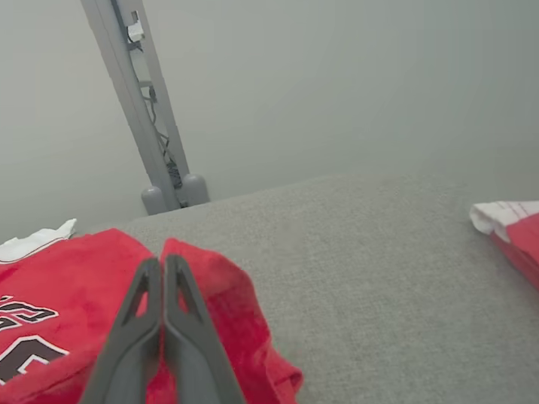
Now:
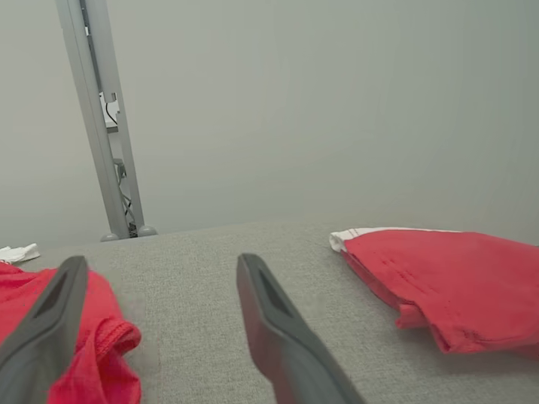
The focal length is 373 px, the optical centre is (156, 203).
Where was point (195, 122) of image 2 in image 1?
[242, 34]
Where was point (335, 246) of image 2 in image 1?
[481, 225]
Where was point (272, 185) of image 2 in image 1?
[345, 104]
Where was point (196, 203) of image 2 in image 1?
[248, 136]
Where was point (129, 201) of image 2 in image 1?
[167, 139]
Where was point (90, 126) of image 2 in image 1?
[111, 60]
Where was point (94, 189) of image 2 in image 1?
[125, 134]
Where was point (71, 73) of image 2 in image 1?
out of view
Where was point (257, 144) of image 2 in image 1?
[325, 54]
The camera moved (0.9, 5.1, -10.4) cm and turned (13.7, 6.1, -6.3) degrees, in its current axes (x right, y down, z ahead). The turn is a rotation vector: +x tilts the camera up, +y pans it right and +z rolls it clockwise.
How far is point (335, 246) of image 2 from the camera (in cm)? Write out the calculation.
Match in image 1: (481, 225)
Lens distortion: too large to triangulate
Estimated depth ≈ 34.5 cm
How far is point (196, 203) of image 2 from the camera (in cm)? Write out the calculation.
Match in image 1: (248, 136)
Lens distortion: small
Without the rotation = (248, 136) rotated by (-13.7, -6.1, 6.3) degrees = (208, 234)
Disparity in y = 234 − 203 = 31 px
Pixels from centre = 234 − 203 = 31 px
Depth = (focal length × move down − pixels from centre × move ahead) / disparity = (373 × 5.1 − 31 × (-10.4)) / 31 = (1902.3 − (-322.4)) / 31 = 2224.7 / 31 = 71.8 cm
